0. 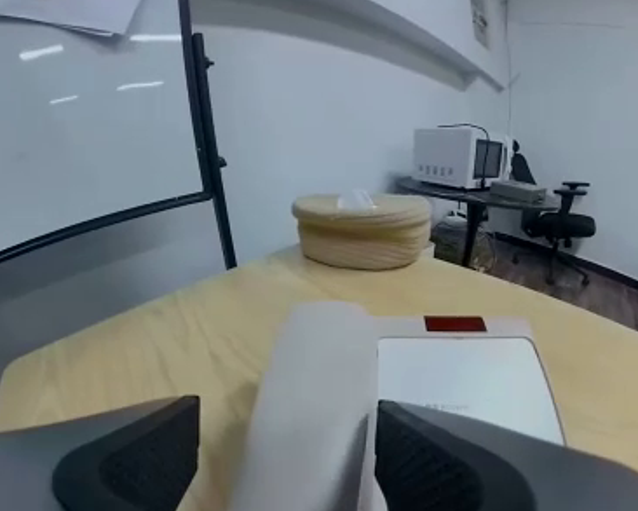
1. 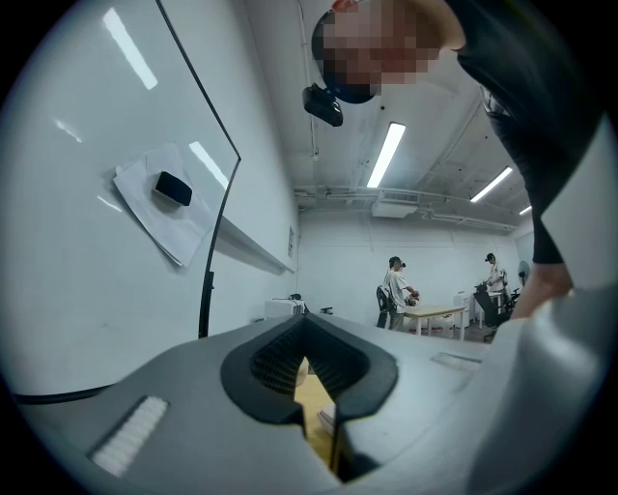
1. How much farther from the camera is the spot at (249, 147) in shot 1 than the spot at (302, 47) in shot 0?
14.4 cm
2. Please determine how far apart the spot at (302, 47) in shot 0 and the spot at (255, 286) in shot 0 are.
roughly 97.0 cm
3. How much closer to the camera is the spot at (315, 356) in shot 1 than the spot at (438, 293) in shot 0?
22.4 cm
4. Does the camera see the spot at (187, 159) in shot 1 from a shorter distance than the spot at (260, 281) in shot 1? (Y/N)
Y
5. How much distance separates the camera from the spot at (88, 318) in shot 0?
roughly 63.3 cm
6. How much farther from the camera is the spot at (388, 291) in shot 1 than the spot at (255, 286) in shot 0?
173.0 cm
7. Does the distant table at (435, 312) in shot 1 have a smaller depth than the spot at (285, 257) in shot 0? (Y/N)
N
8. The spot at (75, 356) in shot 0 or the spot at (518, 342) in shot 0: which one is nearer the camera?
the spot at (518, 342) in shot 0
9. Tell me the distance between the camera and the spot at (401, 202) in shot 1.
roughly 279.9 cm
